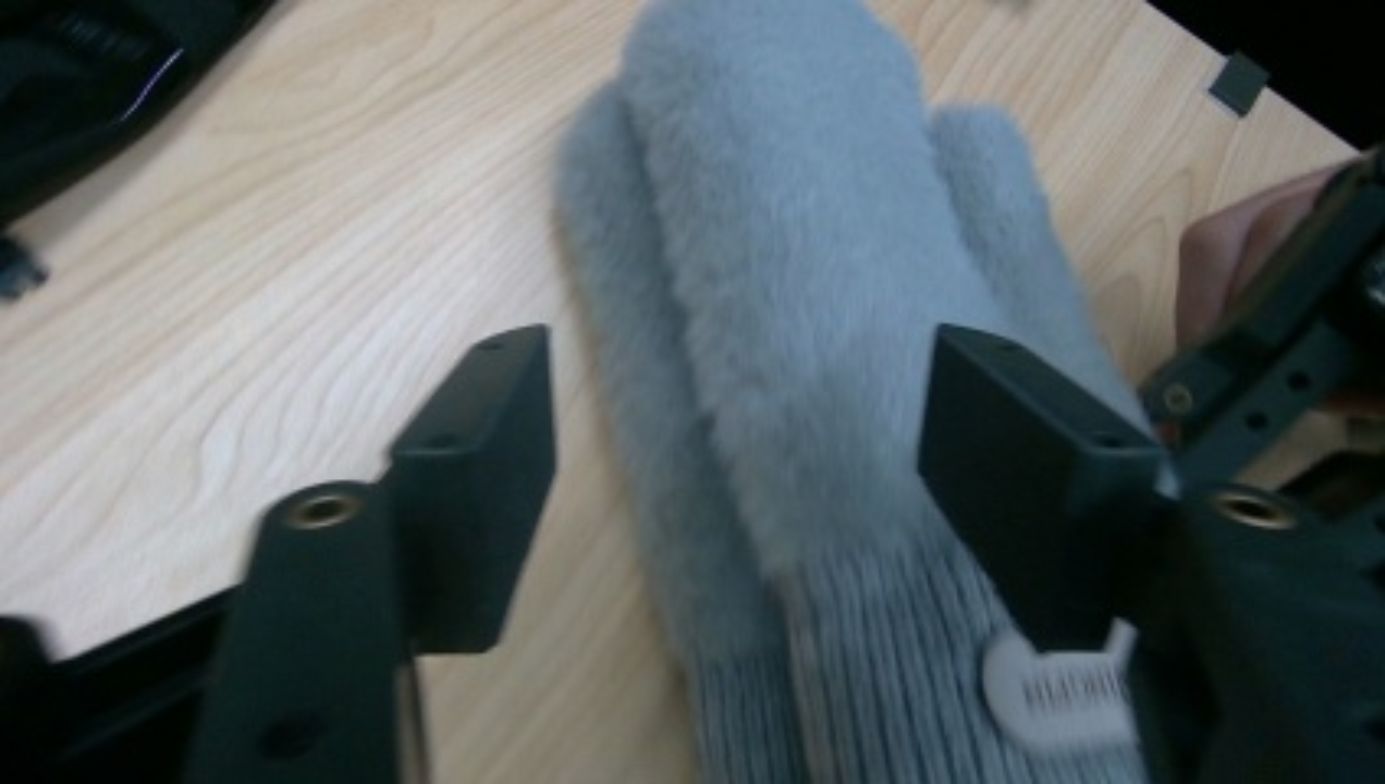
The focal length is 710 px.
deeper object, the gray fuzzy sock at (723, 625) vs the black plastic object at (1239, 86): black plastic object
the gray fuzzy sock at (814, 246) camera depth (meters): 0.167
